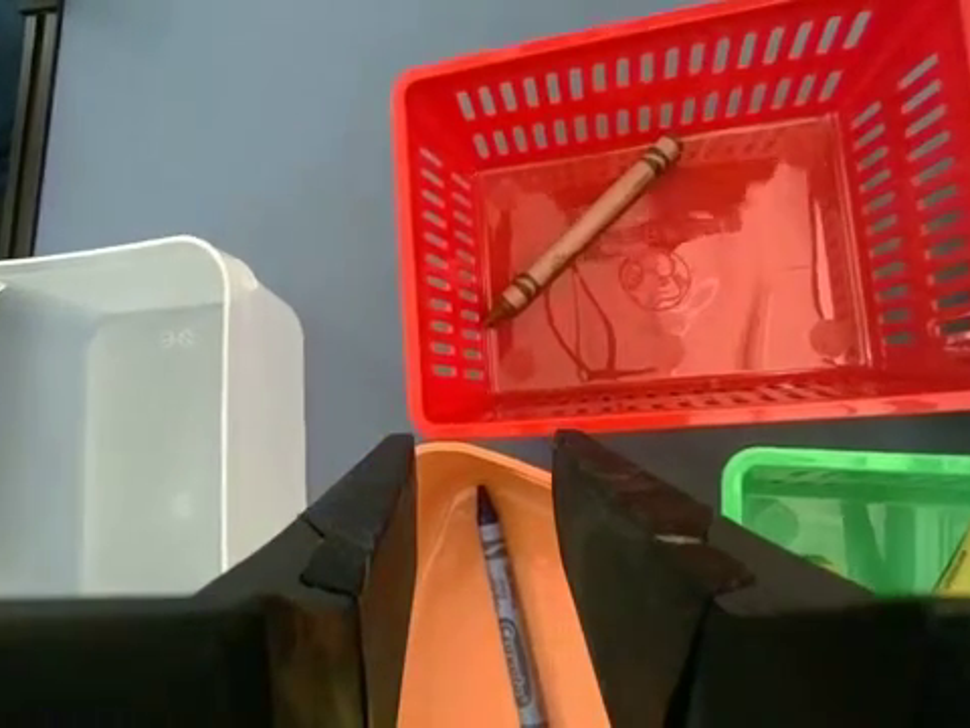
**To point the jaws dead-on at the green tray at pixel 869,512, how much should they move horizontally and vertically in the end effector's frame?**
Right: 129 millimetres and down: 59 millimetres.

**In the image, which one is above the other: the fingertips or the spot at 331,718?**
The fingertips.

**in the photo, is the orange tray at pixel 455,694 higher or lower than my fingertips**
Lower.

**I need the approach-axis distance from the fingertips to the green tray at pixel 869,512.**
77 millimetres.

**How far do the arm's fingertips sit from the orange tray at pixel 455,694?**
155 millimetres.

